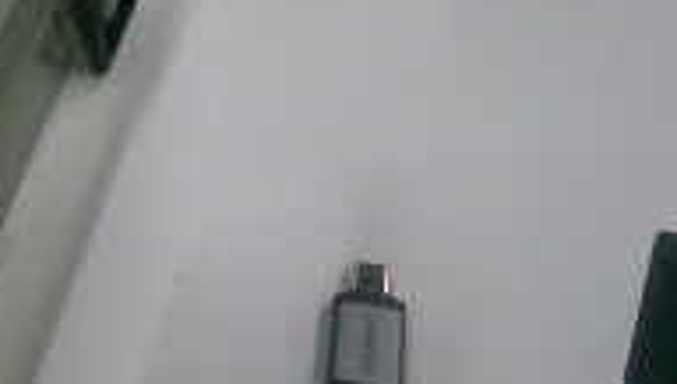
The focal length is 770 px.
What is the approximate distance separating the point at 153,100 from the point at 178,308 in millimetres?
52

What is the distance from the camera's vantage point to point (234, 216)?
0.169 meters

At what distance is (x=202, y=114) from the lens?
0.179 metres

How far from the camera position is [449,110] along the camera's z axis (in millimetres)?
191

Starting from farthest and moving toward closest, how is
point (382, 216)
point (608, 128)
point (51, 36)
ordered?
point (608, 128) → point (382, 216) → point (51, 36)

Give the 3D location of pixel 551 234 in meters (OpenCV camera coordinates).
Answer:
(0.045, 0.009, 0.181)

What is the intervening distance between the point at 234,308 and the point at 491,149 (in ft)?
0.235

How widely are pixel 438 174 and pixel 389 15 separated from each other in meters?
0.046

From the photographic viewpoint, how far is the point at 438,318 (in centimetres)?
16.7

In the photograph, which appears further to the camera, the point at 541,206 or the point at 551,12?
the point at 551,12

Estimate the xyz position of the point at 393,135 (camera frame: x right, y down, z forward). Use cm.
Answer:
(1.2, -1.3, 18.5)

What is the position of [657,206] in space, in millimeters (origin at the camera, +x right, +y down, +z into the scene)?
(70, 3, 188)

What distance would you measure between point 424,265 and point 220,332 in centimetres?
4.7

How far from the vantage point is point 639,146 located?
195 mm

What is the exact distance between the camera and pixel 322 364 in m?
0.158

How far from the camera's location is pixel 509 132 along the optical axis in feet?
0.626

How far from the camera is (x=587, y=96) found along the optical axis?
199mm

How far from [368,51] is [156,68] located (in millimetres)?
52

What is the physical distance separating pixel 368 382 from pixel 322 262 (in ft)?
0.095

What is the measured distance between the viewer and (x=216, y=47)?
0.620 ft

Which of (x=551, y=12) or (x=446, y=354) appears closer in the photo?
(x=446, y=354)

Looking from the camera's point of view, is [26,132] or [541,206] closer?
[26,132]

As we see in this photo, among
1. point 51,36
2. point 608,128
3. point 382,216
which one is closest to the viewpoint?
point 51,36
